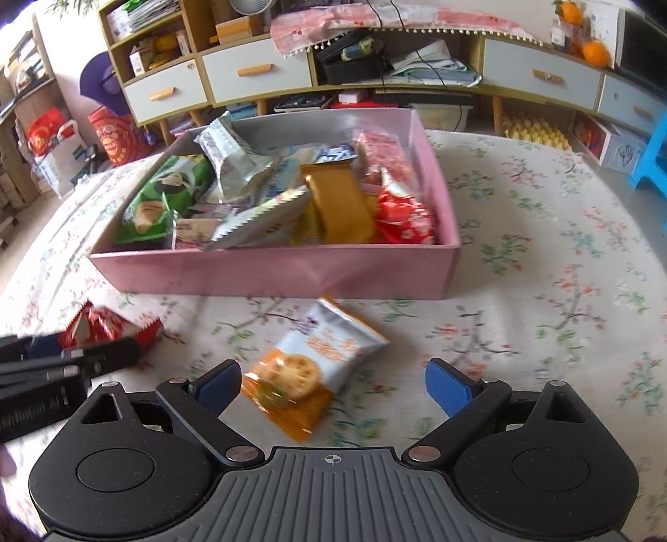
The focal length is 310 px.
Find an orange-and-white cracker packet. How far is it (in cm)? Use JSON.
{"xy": [295, 381], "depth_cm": 14.5}
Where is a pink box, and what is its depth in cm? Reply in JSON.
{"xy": [348, 272], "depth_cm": 16.7}
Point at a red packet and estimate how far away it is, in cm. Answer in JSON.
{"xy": [404, 219], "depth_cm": 17.8}
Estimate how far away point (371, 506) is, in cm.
4.3
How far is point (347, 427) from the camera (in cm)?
14.1
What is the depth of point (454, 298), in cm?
18.0
